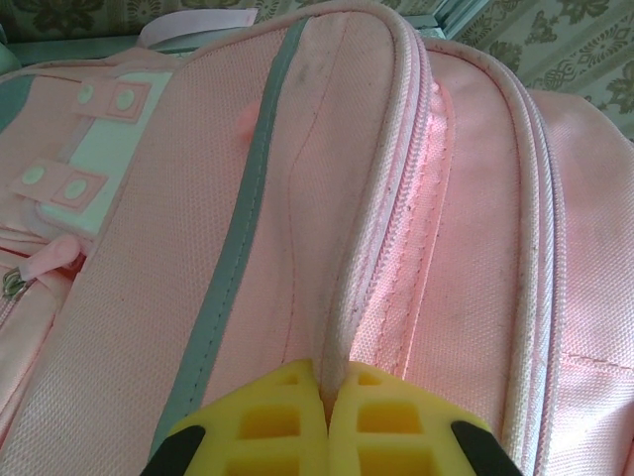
Guess how far the spot at (x=486, y=409) is from the lens. Measure in centimetres. Digits only.
10.1
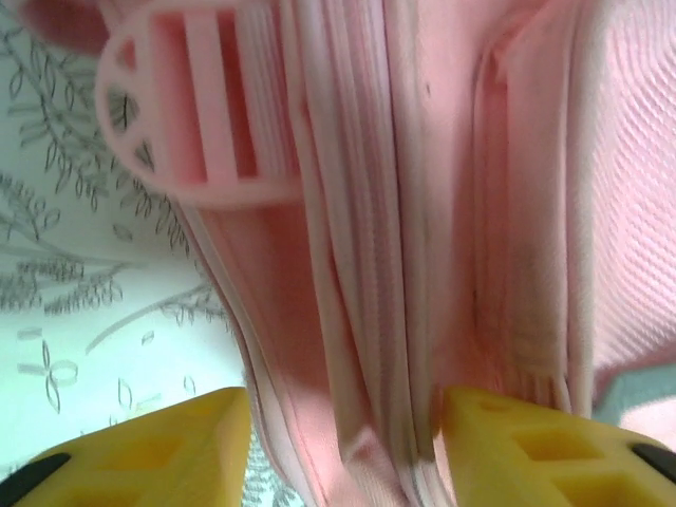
Guess how far the spot at (x=72, y=255) is from the lens. Measure in centimetres. Digits only.
11.4
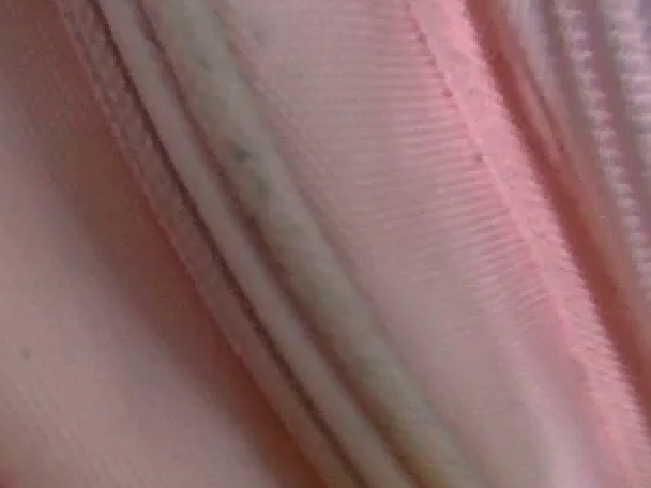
Guess how far the spot at (x=80, y=236) is from the lens. Measure in centimetres. Digits only.
7.9
